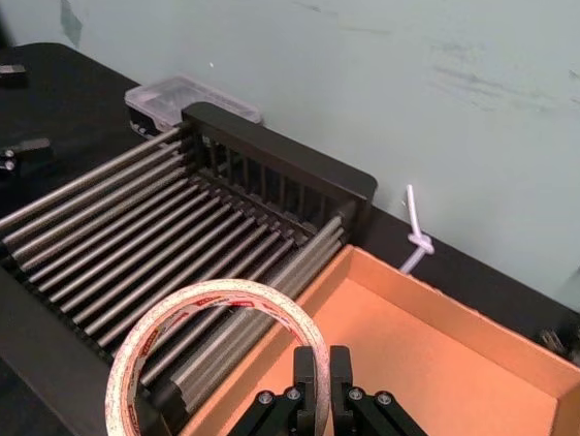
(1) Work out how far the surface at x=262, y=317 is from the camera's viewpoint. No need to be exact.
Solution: I'd estimate 27 centimeters.
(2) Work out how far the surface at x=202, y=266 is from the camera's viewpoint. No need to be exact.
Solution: I'd estimate 37 centimeters.
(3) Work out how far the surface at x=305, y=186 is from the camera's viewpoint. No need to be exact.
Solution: I'd estimate 36 centimeters.
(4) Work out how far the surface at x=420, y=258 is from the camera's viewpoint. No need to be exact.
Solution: I'd estimate 39 centimeters.
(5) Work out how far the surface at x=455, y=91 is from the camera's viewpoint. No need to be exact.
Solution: I'd estimate 33 centimeters.
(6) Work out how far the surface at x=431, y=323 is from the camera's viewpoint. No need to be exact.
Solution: I'd estimate 33 centimeters.
